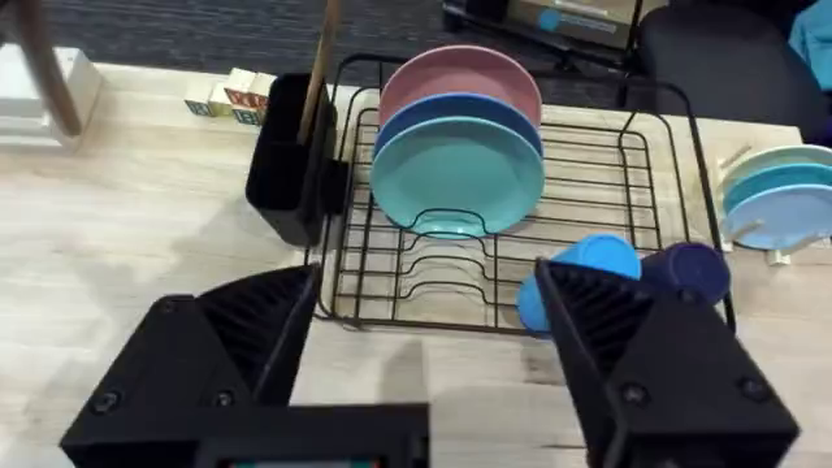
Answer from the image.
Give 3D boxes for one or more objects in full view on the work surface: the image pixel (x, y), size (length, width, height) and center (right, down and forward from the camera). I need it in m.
wooden letter block: [238, 82]; [0.035, 0.029, 0.060]; [-0.206, -0.165, 0.580] m
wooden letter block: [196, 98]; [0.027, 0.026, 0.030]; [-0.266, -0.164, 0.594] m
wooden letter block: [220, 105]; [0.027, 0.024, 0.030]; [-0.239, -0.163, 0.594] m

